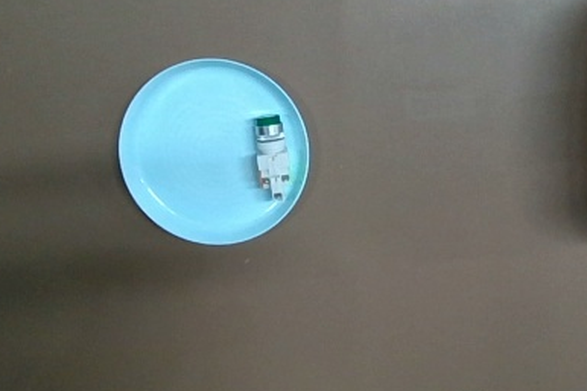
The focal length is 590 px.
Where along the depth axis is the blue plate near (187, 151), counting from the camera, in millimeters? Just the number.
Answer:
585
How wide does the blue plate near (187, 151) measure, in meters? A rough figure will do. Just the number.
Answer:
0.18
